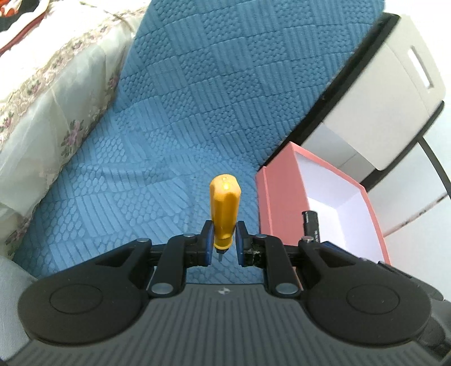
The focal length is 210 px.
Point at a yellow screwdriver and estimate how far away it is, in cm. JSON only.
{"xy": [224, 188], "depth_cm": 13.0}
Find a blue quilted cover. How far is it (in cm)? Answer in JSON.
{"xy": [218, 79], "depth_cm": 35.4}
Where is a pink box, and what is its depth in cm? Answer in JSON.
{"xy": [298, 182], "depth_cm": 34.2}
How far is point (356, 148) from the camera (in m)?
0.437
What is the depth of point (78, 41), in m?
0.201
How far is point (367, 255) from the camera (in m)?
0.422
